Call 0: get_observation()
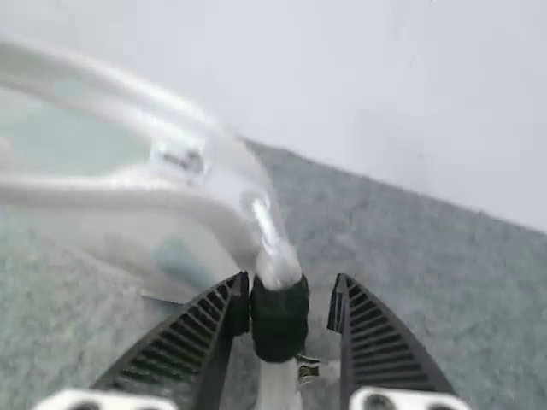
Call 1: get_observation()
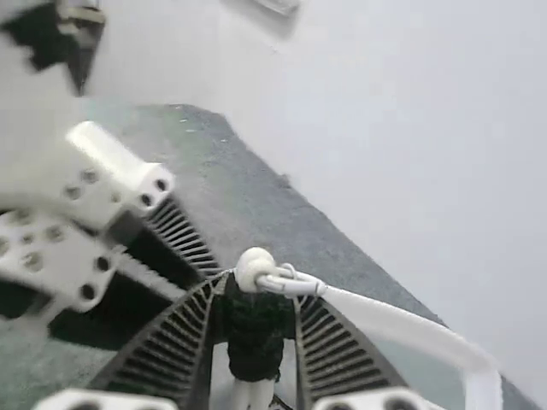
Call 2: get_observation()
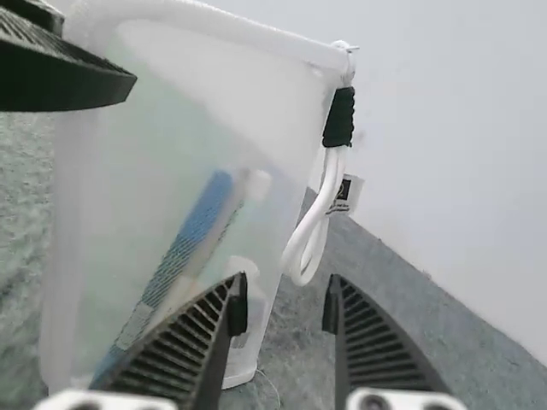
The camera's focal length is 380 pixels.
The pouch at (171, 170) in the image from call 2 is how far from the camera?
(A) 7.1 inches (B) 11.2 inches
A
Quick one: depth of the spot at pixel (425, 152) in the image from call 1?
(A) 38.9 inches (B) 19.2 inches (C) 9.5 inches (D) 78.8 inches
B
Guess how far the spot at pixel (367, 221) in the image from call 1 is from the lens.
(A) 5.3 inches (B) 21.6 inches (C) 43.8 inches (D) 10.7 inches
B
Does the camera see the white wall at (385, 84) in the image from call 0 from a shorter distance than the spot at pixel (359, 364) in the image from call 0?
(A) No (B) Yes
A
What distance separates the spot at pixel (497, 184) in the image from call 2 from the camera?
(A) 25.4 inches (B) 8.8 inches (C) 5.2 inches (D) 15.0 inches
D
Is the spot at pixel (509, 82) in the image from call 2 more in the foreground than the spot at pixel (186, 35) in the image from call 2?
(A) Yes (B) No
B
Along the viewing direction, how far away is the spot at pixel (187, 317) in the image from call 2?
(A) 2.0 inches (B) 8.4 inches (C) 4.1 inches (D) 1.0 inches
C
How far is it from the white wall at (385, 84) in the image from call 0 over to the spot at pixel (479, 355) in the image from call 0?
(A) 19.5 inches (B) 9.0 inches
B
